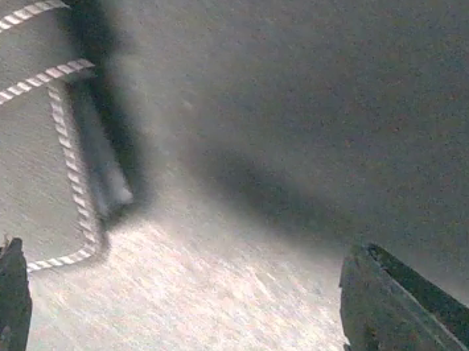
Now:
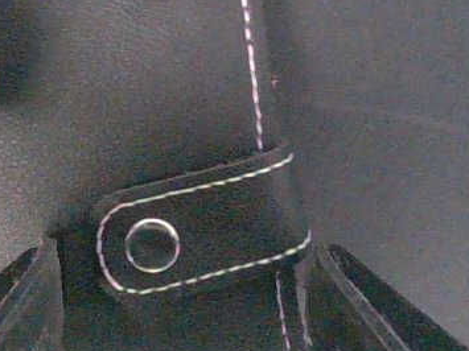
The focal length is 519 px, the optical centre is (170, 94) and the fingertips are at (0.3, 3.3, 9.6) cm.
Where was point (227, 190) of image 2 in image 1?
[4, 36]
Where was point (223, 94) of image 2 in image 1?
out of view
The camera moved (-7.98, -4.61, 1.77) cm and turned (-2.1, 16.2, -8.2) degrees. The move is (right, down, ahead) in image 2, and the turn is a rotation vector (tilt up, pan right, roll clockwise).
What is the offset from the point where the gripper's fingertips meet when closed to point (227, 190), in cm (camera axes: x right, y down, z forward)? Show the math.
Same point in image 1: (4, 36)
Lens distortion: small
With the camera's turn undone = (4, 36) rotated by (2.1, -16.2, 8.2) degrees = (-167, -32)
Disparity in x = -167 - 227 = -394 px
Pixels from centre = -167 - 170 = -337 px
Depth = (focal length * move right - pixels from centre * move ahead) / disparity = (519 * (-7.98) - (-337) * 1.77) / (-394) = (-4141.62 - (-596.49)) / (-394) = -3545.13 / (-394) = 9.0 cm
Right of the camera = (x - centre x) * depth / focal length = (227 - 170) * 9.0 / 519 = 1.0 cm
Down from the camera = (y - centre y) * depth / focal length = (190 - 94) * 9.0 / 519 = 1.7 cm
From the fingertips = (right, down, depth) - fingertips = (1.0, 1.7, 9.0) - (0.3, 3.3, 9.6) = (0.7, -1.6, -0.6) cm
Is that point where the fingertips would close? maybe
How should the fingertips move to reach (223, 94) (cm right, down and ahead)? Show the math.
Same point in image 1: out of view, so can't triangulate
Depth ≈ 9.4 cm
Right of the camera = (x - centre x) * depth / focal length = (223 - 170) * 9.4 / 519 = 1.0 cm
Down from the camera = (y - centre y) * depth / focal length = (94 - 94) * 9.4 / 519 = 0.0 cm
From the fingertips = (right, down, depth) - fingertips = (1.0, 0.0, 9.4) - (0.3, 3.3, 9.6) = (0.7, -3.3, -0.2) cm
Is that point where the fingertips would close? no
